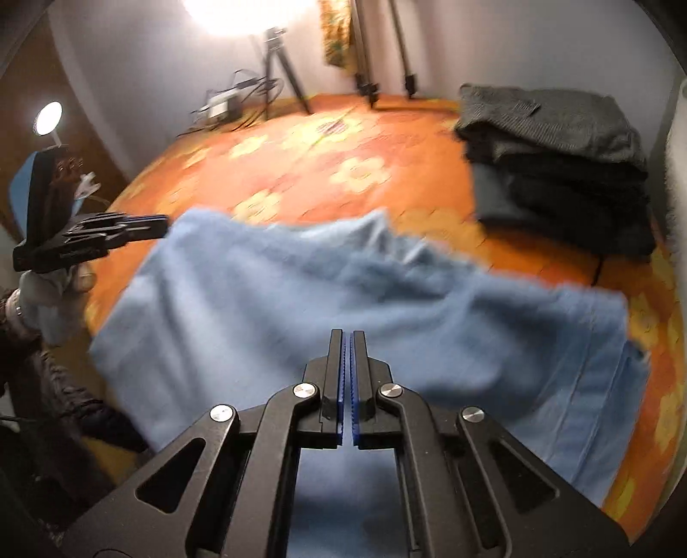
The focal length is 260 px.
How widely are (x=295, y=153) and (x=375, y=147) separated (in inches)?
4.77

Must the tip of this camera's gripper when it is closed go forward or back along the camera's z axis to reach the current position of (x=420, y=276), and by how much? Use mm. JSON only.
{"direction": "forward", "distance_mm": 47}

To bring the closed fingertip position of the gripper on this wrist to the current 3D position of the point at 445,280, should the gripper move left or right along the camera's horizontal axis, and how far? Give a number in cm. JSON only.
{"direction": "right", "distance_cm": 6.6}

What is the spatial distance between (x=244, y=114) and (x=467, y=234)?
619 mm

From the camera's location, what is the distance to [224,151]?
44.2 cm

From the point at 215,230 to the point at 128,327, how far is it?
0.506 ft

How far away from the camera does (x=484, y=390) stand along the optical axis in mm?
119

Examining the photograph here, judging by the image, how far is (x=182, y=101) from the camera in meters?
0.692

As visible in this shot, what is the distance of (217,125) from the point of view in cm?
56.7

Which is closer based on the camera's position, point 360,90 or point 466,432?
point 466,432

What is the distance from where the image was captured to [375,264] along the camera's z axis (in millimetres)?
189

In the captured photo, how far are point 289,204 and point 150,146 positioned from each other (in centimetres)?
141.1

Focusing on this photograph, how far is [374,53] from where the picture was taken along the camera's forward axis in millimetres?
388

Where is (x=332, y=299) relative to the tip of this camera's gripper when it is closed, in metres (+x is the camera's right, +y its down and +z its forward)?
(-0.010, -0.017, 0.056)

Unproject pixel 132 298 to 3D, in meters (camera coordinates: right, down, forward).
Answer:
(-0.248, 0.031, 0.234)

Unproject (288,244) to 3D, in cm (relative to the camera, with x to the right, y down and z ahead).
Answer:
(-4.9, -2.4, 22.4)

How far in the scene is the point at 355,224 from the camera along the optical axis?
0.221 meters

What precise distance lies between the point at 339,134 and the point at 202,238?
0.855ft

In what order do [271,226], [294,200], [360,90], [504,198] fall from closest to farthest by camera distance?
1. [504,198]
2. [271,226]
3. [294,200]
4. [360,90]

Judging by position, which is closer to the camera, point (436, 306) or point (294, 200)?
point (436, 306)

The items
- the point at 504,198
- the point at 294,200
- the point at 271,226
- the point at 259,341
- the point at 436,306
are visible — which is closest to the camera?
the point at 436,306

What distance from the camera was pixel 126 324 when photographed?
0.717ft

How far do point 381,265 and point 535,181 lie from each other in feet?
0.571

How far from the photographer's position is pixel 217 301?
218 millimetres

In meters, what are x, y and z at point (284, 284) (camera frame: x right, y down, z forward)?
(-0.048, 0.010, 0.204)

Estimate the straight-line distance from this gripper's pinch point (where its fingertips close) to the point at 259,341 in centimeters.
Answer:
8.8
